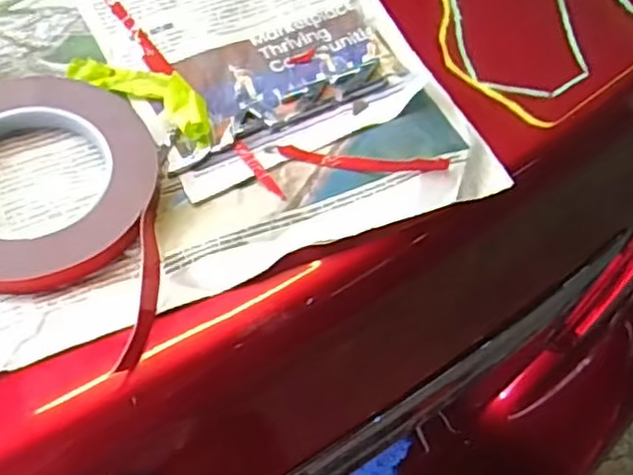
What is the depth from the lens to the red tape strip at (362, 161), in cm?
36.5
